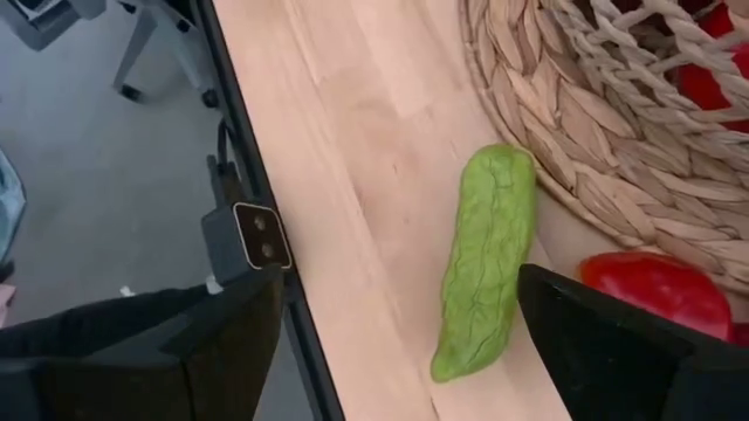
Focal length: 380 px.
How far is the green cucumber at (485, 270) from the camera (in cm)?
19.5
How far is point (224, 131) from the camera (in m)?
0.283
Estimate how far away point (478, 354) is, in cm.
18.9
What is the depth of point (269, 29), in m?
0.292
